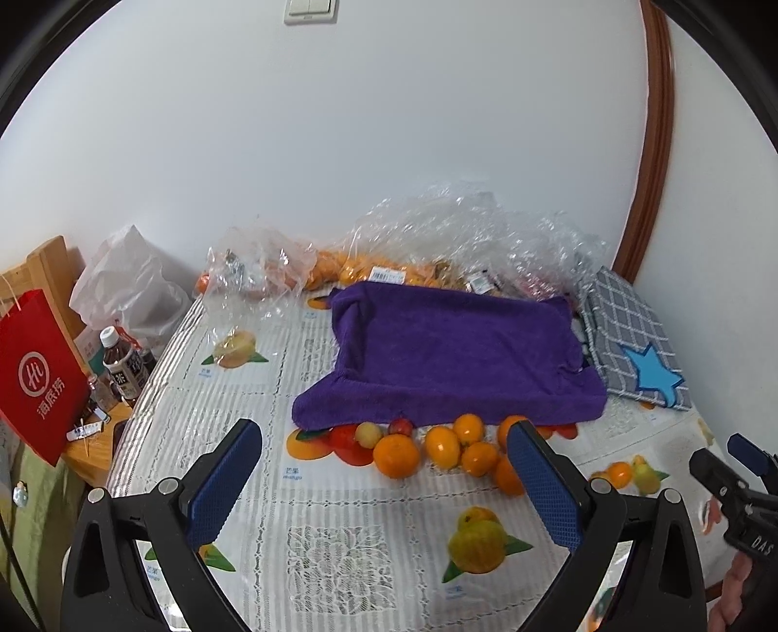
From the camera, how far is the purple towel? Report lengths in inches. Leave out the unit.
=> 14.6
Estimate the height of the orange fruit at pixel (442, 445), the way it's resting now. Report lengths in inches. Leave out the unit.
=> 1.0
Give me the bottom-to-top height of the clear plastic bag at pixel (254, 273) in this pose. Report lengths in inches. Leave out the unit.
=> 4.0
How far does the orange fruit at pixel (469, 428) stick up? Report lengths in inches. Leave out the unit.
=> 1.0
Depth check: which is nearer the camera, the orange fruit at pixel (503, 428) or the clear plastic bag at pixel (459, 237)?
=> orange fruit
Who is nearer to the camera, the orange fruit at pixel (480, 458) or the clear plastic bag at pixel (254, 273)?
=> orange fruit
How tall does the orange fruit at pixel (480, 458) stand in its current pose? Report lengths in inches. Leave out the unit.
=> 1.0
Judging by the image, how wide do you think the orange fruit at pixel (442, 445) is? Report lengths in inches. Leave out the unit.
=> 1.2
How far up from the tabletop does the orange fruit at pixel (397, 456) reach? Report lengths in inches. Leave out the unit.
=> 1.1
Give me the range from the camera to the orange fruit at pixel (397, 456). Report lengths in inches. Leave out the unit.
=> 9.4
